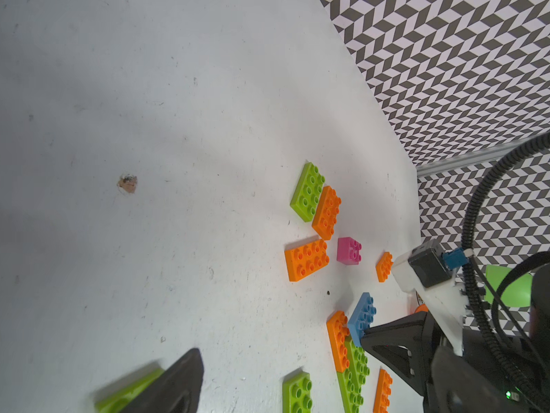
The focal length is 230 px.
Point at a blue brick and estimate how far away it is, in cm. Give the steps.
Location: (361, 319)
Opposite edges: (352, 338), (371, 297)
Apparent size = √((371 − 352)² + (338 − 297)²) = 45 px
Real size ≈ 6.6 cm
Depth = focal length × real size / apparent size = 230 × 6.6 / 45 = 33.7 cm
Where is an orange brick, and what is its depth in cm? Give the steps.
Location: (308, 258)
Opposite edges: (302, 246), (311, 272)
Apparent size = √((311 − 302)² + (272 − 246)²) = 28 px
Real size ≈ 3.0 cm
Depth = focal length × real size / apparent size = 230 × 3.0 / 28 = 24.6 cm
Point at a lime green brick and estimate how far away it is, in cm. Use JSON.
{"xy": [303, 204], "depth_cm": 26.4}
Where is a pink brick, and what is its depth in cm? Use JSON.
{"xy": [349, 247], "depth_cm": 32.8}
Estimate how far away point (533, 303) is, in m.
0.164
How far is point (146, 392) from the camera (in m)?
0.065
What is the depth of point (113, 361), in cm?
12.8
